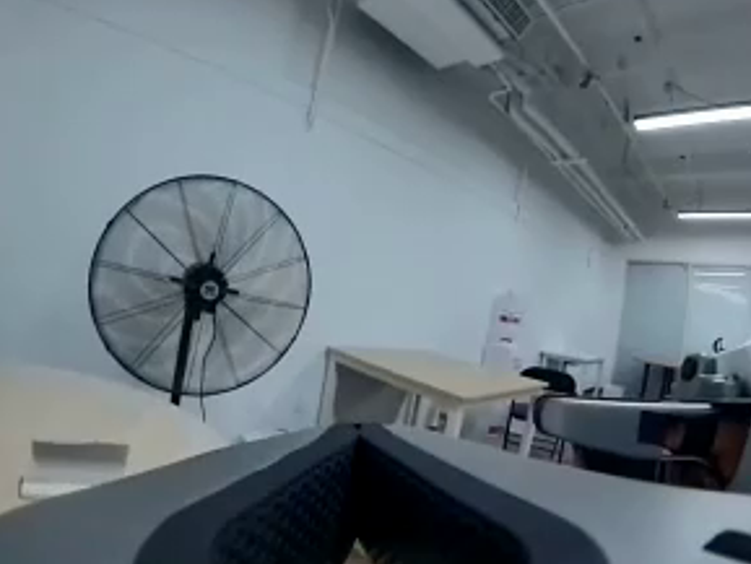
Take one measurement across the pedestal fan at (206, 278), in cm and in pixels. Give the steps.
Real span ≈ 80.0 cm
Edges: (115, 355), (285, 213)
Span in the image = sqrt((285 - 115)^2 + (355 - 213)^2) = 222 px
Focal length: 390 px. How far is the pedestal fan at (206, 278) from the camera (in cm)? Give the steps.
Depth = focal length * real span / span in the image = 390 * 80.0 / 222 = 140.5 cm
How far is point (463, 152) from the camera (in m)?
3.434
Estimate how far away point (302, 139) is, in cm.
236.8
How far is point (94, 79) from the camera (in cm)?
161.8
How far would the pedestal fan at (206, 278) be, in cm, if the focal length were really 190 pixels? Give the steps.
Depth = focal length * real span / span in the image = 190 * 80.0 / 222 = 68.5 cm
